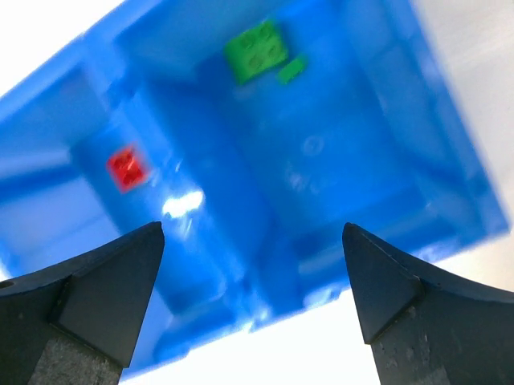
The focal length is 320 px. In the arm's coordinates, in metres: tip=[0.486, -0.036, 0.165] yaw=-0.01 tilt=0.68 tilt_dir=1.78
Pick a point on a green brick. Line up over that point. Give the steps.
Green brick: at (258, 50)
Where the gripper would land: (285, 179)
Error right in the image ≈ -0.020 m
Error up in the image ≈ 0.107 m
Image right, in the arm's axes = (cos(yaw), sin(yaw)) = (cos(-0.01), sin(-0.01)) = (1.000, -0.010)
Image up, in the arm's axes = (-sin(yaw), cos(yaw)) = (0.010, 1.000)
Move = error right * image right + error up * image up = -0.020 * (1.000, -0.010) + 0.107 * (0.010, 1.000) = (-0.019, 0.107) m
Target = tip + move = (0.486, -0.036) + (-0.019, 0.107) = (0.467, 0.071) m
Distance to move = sqrt((-0.019)^2 + 0.107^2) = 0.109 m
Lined up already (within 0.02 m)? 0.109 >= 0.02, so no
